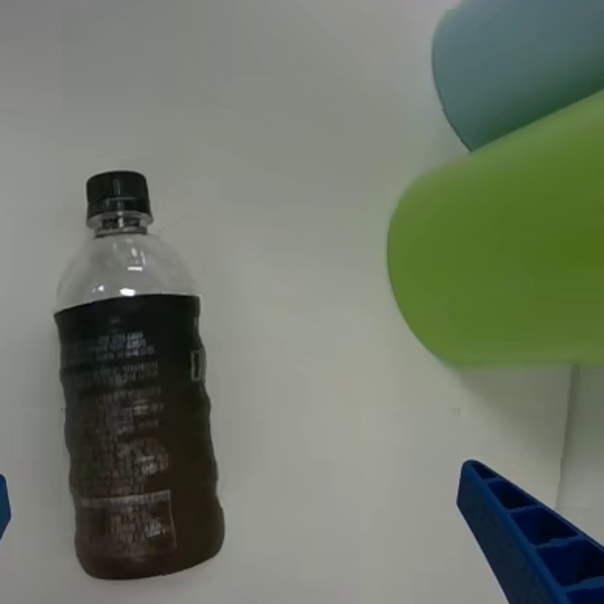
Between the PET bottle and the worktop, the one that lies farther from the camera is the worktop.
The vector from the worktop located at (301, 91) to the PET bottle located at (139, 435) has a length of 10.2 inches.
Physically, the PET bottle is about 7.1 inches in length.
